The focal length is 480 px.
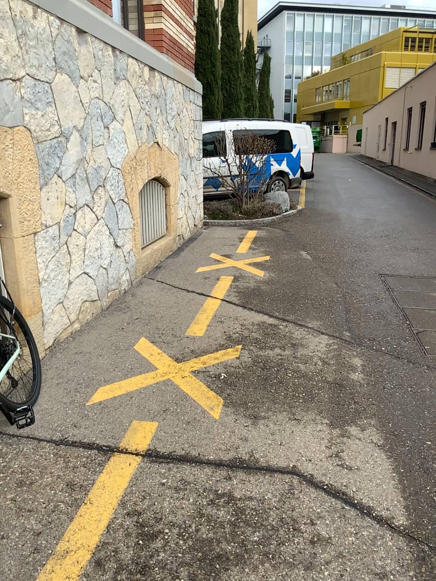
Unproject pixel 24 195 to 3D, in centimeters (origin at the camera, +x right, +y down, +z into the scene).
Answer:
(-123, -57, 309)

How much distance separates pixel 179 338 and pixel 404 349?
67.6 inches

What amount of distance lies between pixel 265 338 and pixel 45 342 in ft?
5.42

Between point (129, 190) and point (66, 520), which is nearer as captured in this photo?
point (66, 520)

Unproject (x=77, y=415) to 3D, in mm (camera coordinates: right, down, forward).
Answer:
(-788, 740, 2725)

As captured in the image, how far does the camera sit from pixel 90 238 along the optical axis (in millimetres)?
4066

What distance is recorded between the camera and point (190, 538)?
191cm

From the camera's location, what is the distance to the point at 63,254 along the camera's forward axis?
3.62 m

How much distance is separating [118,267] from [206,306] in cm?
100

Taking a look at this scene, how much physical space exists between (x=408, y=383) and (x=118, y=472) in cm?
191

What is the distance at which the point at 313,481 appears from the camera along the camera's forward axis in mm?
2229

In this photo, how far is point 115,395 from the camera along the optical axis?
293cm

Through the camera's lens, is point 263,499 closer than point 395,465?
Yes

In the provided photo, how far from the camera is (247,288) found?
16.3 ft

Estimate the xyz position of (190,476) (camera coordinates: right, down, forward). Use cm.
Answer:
(-12, 90, 226)

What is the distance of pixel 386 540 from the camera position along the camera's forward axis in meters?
1.91

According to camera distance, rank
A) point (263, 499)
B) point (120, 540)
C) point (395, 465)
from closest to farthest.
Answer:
1. point (120, 540)
2. point (263, 499)
3. point (395, 465)

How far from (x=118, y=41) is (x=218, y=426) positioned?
366 centimetres

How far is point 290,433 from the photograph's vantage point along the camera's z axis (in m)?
2.58

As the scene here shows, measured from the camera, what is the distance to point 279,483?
7.26ft

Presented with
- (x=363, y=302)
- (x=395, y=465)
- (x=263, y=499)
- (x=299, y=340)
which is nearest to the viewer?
(x=263, y=499)

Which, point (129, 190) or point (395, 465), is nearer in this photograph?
point (395, 465)

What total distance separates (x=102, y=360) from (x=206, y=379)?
0.78 m
